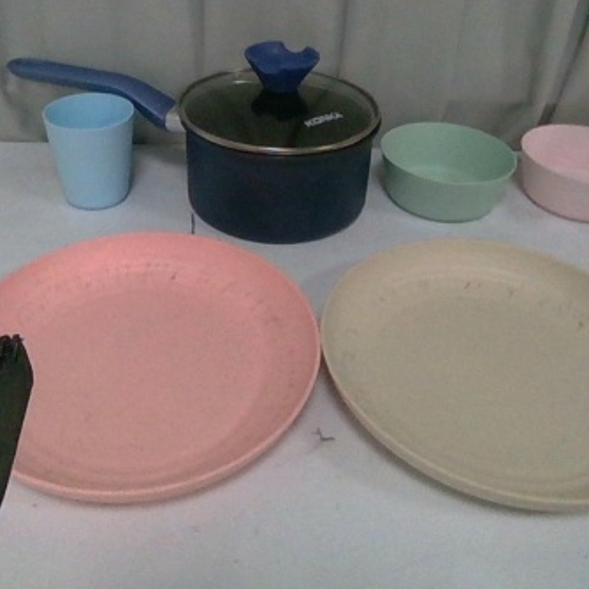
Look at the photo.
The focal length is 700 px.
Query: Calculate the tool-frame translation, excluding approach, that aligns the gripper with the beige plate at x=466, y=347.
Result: right by 144 millimetres; down by 251 millimetres
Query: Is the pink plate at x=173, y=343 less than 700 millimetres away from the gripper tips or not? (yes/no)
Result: yes
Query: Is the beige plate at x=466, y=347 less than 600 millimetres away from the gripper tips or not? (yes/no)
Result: yes
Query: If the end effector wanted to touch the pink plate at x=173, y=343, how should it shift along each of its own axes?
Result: left by 51 millimetres; down by 249 millimetres; forward by 277 millimetres
